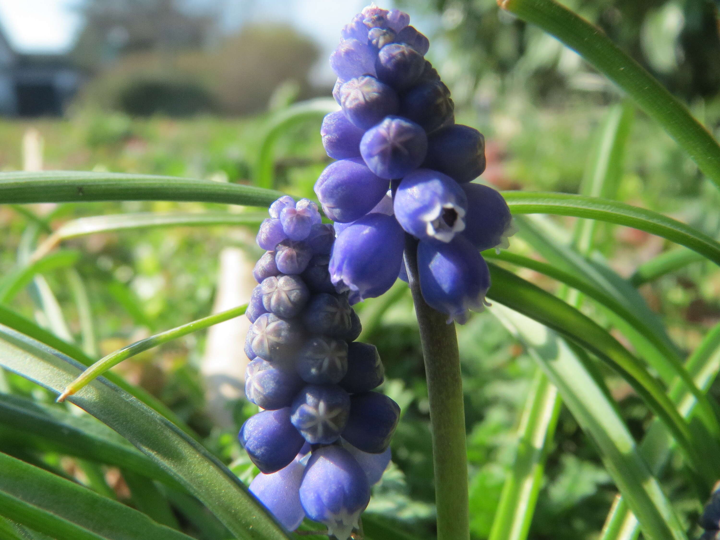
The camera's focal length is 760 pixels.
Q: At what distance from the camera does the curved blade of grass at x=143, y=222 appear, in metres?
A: Around 0.076 metres.
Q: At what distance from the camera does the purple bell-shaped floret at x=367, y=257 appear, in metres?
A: Around 0.043 metres.
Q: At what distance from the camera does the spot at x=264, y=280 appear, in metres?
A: Around 0.046 metres.
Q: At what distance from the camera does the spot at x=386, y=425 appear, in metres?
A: Around 0.046 metres.
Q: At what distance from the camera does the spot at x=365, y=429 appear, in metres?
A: Around 0.046 metres.
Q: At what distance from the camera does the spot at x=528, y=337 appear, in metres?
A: Around 0.066 metres.
